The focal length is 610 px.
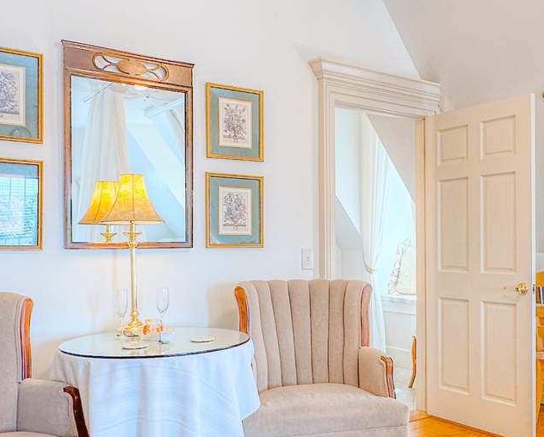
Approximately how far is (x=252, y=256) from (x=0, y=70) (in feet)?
4.90

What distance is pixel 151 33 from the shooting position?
3.12 meters

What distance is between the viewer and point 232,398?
7.28 ft

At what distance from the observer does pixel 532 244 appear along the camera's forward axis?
11.1 ft

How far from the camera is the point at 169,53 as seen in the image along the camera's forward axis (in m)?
3.16

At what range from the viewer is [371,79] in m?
3.77

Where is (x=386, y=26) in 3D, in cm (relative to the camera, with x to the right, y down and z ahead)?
(77, -128, 407)

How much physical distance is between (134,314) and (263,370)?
69 cm

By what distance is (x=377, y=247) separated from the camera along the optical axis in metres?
5.51

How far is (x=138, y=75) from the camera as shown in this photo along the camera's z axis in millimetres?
3040

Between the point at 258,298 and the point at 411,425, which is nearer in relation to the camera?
the point at 258,298

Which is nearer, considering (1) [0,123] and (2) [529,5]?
(1) [0,123]

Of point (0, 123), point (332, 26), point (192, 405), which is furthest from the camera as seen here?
point (332, 26)

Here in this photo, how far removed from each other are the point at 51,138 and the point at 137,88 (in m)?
0.49

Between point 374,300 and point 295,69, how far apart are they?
2579mm

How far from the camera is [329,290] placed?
3.10m

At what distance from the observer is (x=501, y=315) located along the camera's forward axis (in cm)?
355

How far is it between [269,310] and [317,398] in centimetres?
57

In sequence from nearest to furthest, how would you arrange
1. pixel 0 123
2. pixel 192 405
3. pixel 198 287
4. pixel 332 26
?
pixel 192 405
pixel 0 123
pixel 198 287
pixel 332 26

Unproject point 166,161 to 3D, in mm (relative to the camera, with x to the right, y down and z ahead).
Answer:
(-521, -282, 3096)

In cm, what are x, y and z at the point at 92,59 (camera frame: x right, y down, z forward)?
(-83, -73, 292)

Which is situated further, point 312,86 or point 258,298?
point 312,86

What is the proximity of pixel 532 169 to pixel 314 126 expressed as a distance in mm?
1289
